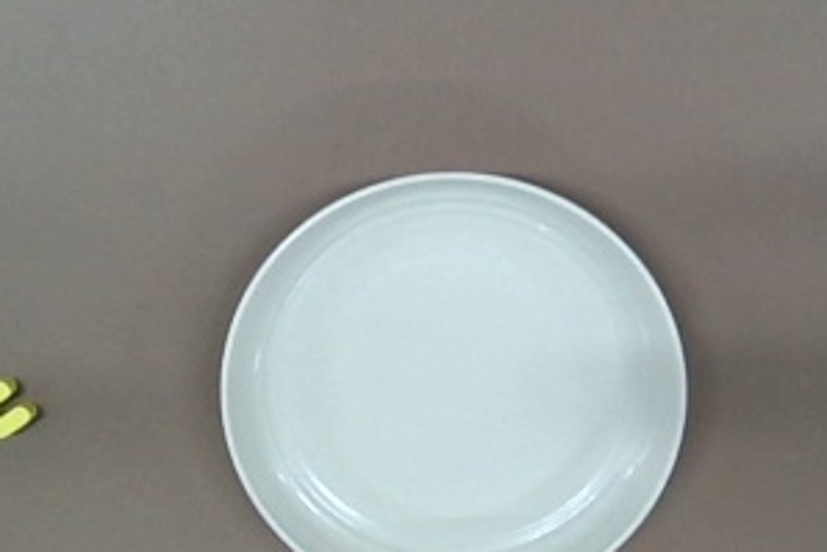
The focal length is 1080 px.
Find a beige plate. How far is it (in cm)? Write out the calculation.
Location: (456, 392)
Opposite edges: (220, 392), (686, 392)
Size in the image = 686 - 220 = 466 px
True size ≈ 19.9 cm
Distance from the camera = focal length × true size / size in the image = 1080 × 19.9 / 466 = 46.1 cm
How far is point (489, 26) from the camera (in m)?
0.446
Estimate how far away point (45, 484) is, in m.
0.493
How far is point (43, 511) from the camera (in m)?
0.497
